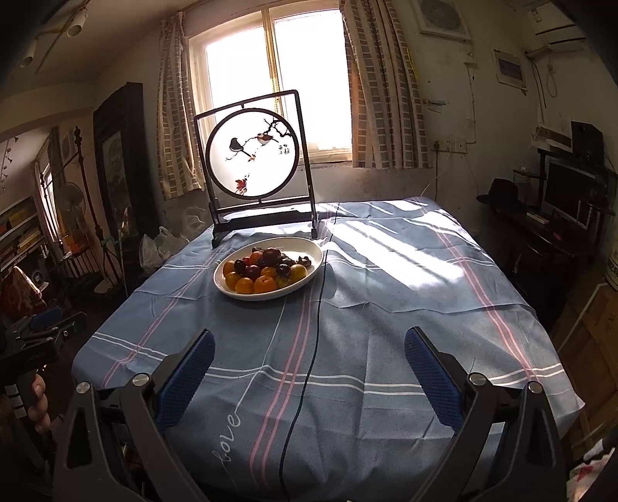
lens-to-white oval plate at x=309, y=253 distance: 0.578 metres
camera depth of the surface at x=241, y=184: 0.720 metres
the blue striped tablecloth at x=367, y=309 z-depth: 0.382 metres
the dark framed round bird screen at x=253, y=151 z-depth: 0.672 metres
far object the surface at x=314, y=131 vs the surface at x=270, y=112: the surface at x=314, y=131
